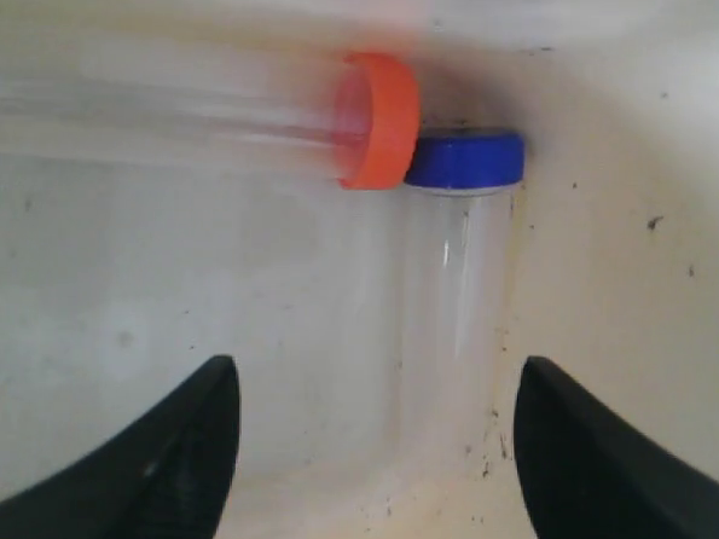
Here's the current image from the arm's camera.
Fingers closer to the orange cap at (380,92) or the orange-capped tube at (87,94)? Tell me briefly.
closer: the orange cap
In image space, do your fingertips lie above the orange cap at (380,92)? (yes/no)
No.
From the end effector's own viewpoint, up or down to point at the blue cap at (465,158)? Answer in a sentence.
Camera frame says up.
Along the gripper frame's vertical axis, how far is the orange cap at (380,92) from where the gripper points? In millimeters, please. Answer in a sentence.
The TCP, moving up or down in the gripper's own frame to center on the orange cap at (380,92), needs to go 55 millimetres up.
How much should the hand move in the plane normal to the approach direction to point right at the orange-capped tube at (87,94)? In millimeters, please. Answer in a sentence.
Shift 68 millimetres to the left and 55 millimetres up.
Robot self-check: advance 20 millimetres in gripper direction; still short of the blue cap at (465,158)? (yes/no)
Yes.
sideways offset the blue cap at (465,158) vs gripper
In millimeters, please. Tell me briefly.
About 23 millimetres to the right, I think.
